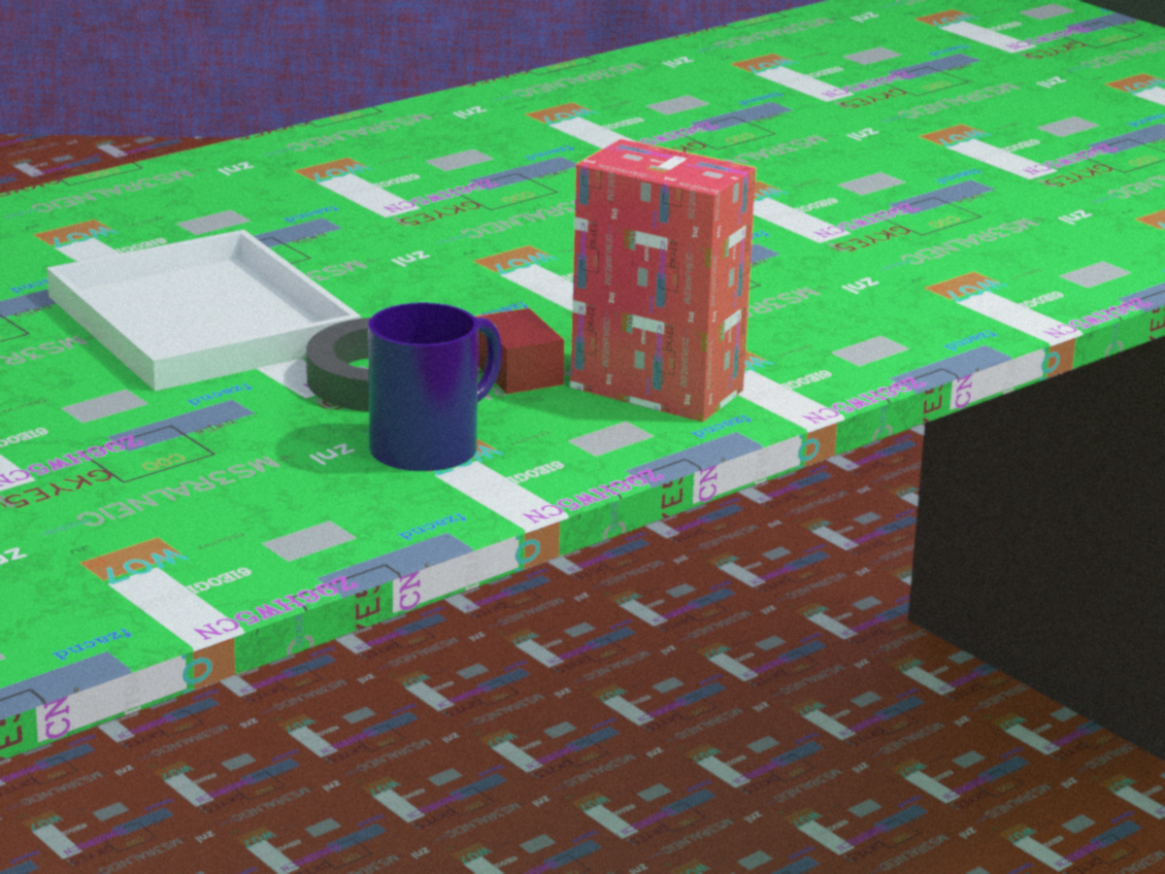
distance camera to the mug located at (x=427, y=384) ... 6.0 ft
est. distance the block located at (x=525, y=352) to pixel (x=1036, y=394) ... 4.0 ft
distance from camera to the block located at (x=525, y=352) ... 6.4 ft
straight-line distance the tray located at (x=196, y=307) to the box located at (x=661, y=278) ... 1.3 ft
pixel (x=1048, y=640) camera depth ... 10.3 ft
the box located at (x=661, y=278) camera range ... 6.3 ft
